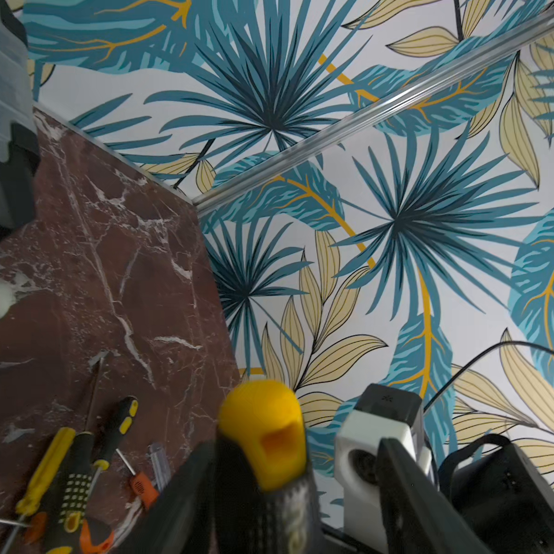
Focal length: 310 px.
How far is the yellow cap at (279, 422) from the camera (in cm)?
6.9
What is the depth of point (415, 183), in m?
0.725
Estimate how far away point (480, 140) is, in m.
0.695
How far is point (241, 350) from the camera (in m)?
0.796
